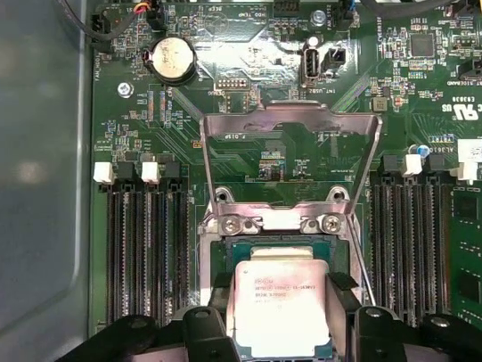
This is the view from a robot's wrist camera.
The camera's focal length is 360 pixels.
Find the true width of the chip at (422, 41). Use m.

0.011

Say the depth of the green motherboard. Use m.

0.174

